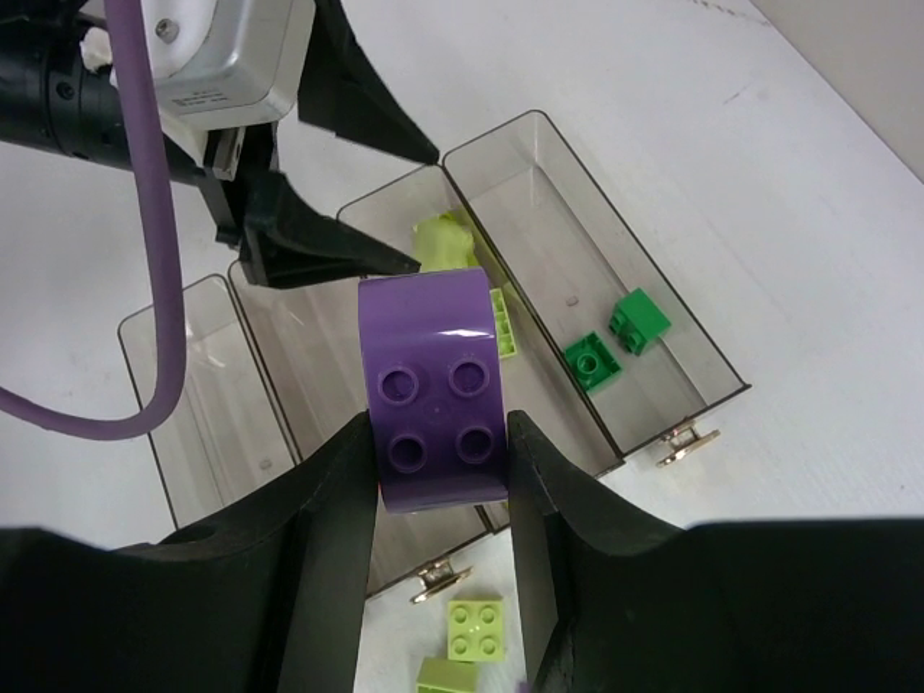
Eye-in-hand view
Query: Measure the width of the purple lego at pixel column 428, row 340 from the image.
A. 3 centimeters B. 7 centimeters
Result: A
Query: I'd like the real length of the purple lego at pixel column 428, row 340, please.
A. 6 centimeters B. 3 centimeters
Result: A
Query: how wide the green brick at pixel column 477, row 621 is?
A. 3 centimeters B. 5 centimeters
Result: A
Query: Roughly how far is the purple lego at pixel column 428, row 340 from the green brick at pixel column 477, row 621 in the actual scene?
A. 35 centimeters B. 25 centimeters
Result: B
Query: From this vantage point, how far off is the purple lego at pixel column 428, row 340?
A. 6 centimeters B. 13 centimeters
Result: B
